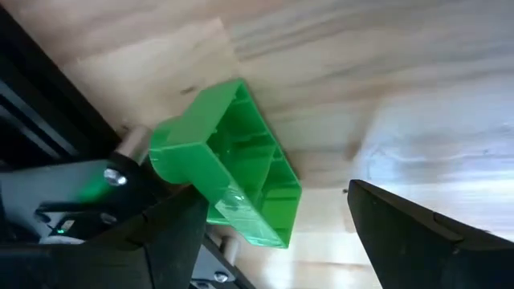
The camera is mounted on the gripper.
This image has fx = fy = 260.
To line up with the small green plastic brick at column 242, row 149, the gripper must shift left.
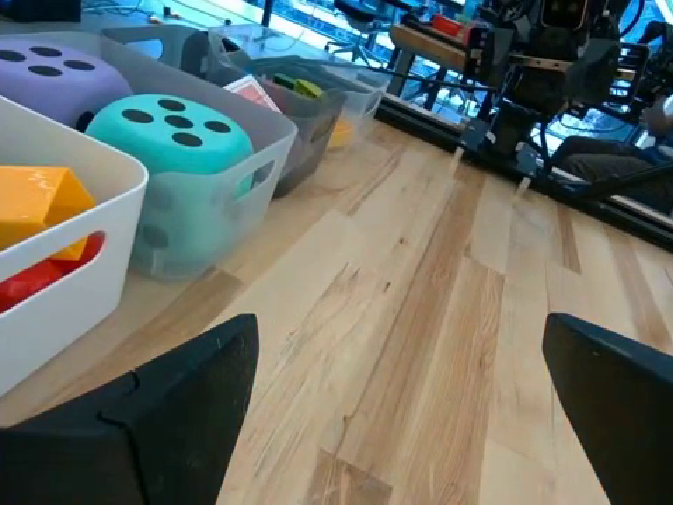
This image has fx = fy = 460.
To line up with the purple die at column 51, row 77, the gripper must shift left.
